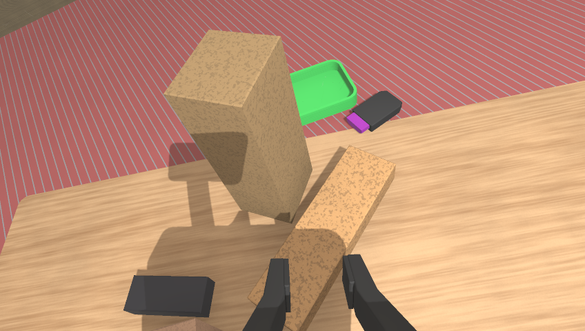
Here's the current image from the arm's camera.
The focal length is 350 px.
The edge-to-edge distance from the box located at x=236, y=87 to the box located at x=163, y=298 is 6.5cm.
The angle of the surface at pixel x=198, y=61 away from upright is 90 deg.
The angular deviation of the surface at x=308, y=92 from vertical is 90 deg.
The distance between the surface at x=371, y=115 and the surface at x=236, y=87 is 18.3cm.
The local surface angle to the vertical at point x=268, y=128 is 0 deg.
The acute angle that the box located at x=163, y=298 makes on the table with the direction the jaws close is 7 deg.
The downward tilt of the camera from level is 55 deg.
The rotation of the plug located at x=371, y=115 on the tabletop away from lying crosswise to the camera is 35 deg.
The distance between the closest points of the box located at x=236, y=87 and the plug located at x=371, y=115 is 5.8cm.
